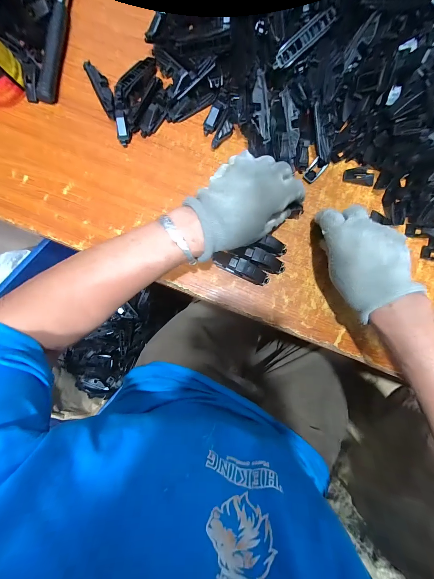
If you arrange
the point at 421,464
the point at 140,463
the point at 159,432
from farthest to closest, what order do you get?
the point at 421,464 > the point at 159,432 > the point at 140,463

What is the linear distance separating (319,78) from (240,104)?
0.317ft

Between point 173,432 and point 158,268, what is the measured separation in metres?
0.17

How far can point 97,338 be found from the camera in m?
0.70

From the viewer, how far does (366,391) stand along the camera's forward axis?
19.80 inches

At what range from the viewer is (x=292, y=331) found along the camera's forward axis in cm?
31.8

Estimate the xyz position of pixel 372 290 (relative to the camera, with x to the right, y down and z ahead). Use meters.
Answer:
(0.156, 0.002, 0.243)

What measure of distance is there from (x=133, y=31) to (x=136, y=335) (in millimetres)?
617

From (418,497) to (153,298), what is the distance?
664 mm

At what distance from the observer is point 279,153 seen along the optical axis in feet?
1.03

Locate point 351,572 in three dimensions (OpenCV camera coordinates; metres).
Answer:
(0.102, 0.216, 0.171)

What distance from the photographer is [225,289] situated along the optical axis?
12.72 inches

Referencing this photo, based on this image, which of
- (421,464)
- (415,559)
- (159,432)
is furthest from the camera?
(421,464)

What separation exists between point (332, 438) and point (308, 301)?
260mm

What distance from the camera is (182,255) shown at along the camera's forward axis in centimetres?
25.3

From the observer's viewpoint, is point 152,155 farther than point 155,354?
No

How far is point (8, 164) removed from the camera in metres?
0.34

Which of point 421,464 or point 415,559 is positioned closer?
point 415,559

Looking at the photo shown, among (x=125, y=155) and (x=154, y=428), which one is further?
(x=125, y=155)

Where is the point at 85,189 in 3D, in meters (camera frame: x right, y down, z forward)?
(-0.181, -0.136, 0.338)

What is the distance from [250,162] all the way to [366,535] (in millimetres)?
534

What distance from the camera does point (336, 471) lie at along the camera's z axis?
436 mm

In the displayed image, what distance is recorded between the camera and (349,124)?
1.105 feet
